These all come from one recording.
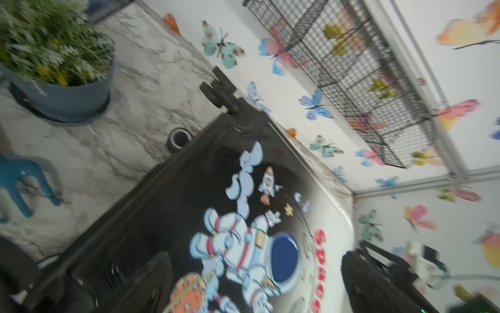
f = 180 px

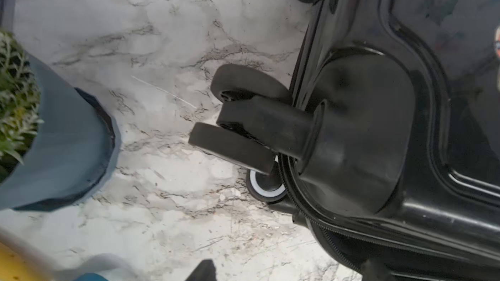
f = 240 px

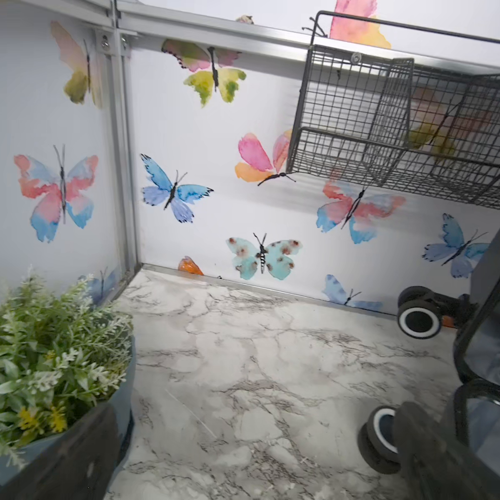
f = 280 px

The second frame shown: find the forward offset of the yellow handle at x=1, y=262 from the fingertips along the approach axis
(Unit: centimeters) about 9.2 centimeters
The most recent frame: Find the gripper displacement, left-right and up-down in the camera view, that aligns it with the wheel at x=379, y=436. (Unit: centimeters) 14.2 centimeters right and 21.8 centimeters down
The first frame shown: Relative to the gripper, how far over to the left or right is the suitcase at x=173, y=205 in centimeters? 9.0 centimeters left
